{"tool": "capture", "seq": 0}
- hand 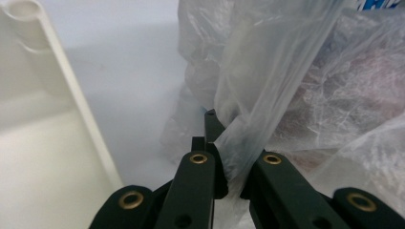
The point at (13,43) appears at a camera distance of 13 centimetres.
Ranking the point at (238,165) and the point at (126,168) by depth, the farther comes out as the point at (126,168).
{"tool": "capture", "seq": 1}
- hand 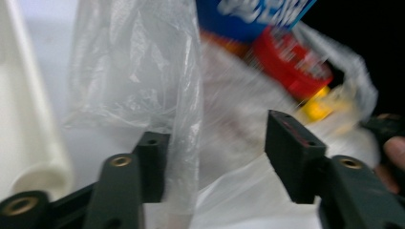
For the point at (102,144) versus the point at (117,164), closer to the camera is the point at (117,164).
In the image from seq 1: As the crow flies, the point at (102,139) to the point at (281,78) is 15 centimetres.
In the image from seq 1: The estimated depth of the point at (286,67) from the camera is 13 centimetres.
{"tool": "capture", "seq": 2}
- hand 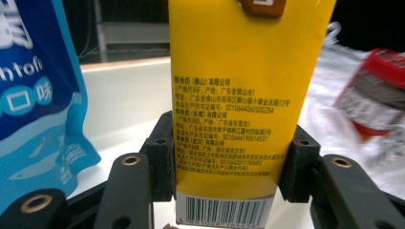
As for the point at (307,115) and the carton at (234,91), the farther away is the point at (307,115).
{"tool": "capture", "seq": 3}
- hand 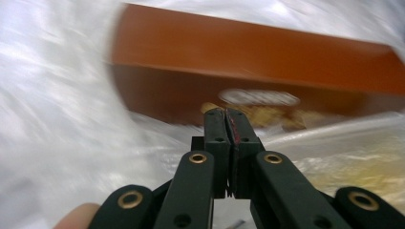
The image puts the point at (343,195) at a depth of 6 centimetres.
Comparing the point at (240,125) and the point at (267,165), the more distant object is the point at (240,125).
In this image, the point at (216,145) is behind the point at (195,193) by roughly 2 centimetres.
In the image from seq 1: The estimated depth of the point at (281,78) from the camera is 13 centimetres.
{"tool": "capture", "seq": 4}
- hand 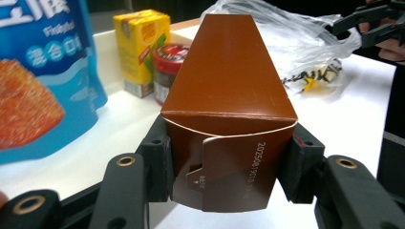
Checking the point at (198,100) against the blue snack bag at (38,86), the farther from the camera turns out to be the blue snack bag at (38,86).
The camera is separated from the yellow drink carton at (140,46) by 27 centimetres.
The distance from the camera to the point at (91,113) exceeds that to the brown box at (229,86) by 16 centimetres.
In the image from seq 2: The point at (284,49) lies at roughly 6 centimetres from the camera.
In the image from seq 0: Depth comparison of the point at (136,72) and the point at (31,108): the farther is the point at (136,72).
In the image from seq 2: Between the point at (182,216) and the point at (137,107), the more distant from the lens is the point at (137,107).
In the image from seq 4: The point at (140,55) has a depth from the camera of 27 centimetres.
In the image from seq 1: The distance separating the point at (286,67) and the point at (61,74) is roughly 20 centimetres.
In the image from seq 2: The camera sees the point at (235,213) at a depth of 9 centimetres.
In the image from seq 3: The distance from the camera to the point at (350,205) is 5 centimetres.
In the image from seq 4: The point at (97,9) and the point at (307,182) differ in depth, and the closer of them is the point at (307,182).
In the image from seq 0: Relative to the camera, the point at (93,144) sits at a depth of 17 centimetres.
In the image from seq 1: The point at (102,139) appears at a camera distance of 17 centimetres.
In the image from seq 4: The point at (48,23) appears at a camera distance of 17 centimetres.
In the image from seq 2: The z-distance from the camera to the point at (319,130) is 17 centimetres.
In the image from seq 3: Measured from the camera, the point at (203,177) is 6 centimetres away.
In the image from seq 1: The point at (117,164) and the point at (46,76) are 17 centimetres apart.
